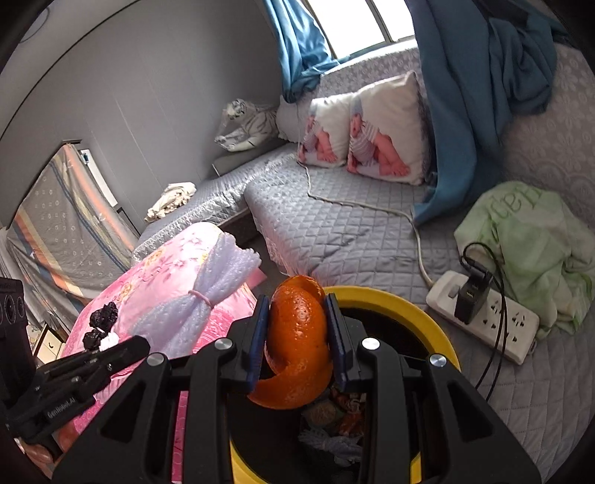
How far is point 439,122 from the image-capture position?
486 mm

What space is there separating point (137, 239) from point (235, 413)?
2173 mm

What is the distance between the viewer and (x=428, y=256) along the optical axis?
1.264ft

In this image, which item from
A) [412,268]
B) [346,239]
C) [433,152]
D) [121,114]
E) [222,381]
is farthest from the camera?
[121,114]

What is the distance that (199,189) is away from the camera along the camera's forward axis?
1.89 metres

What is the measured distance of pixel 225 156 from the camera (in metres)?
1.95

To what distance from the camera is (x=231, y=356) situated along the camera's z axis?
0.245 feet

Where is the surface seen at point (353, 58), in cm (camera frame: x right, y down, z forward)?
(40.1, -131.4, 121.4)

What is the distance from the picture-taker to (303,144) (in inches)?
45.61

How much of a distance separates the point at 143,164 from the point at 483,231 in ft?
8.31

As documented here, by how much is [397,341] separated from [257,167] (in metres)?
1.51

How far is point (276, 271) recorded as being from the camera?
107.7 cm

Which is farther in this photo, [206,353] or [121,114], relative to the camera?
[121,114]

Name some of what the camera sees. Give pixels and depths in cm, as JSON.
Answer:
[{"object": "white power strip", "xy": [483, 317], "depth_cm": 22.7}, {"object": "yellow bin", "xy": [425, 319], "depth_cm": 20.6}, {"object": "curled orange peel", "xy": [298, 335], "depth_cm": 9.4}]

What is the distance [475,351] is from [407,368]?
0.881ft

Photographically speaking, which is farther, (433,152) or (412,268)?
(433,152)

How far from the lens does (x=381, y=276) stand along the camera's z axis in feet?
1.31

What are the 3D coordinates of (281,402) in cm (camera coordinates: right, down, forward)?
(-0.7, 6.8, 8.0)
